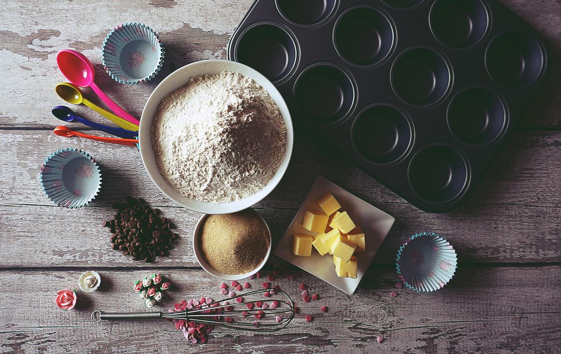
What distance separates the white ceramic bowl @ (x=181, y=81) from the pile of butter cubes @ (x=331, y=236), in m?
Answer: about 0.231 m
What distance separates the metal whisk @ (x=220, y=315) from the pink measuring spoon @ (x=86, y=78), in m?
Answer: about 0.316 m
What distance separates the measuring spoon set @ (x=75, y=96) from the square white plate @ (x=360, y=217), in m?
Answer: about 0.359 m
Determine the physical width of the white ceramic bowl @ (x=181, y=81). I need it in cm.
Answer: about 15.5 cm
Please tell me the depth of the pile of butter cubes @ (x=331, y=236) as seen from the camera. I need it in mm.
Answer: about 438 mm
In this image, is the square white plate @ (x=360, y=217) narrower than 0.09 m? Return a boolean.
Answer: false
